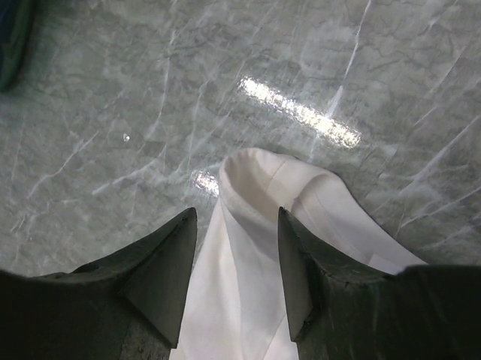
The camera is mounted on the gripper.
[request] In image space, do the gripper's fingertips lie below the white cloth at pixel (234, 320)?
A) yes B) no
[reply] B
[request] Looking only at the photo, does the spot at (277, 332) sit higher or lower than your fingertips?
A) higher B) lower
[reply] B
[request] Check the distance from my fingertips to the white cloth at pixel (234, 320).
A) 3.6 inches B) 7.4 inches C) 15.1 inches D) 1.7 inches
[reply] A
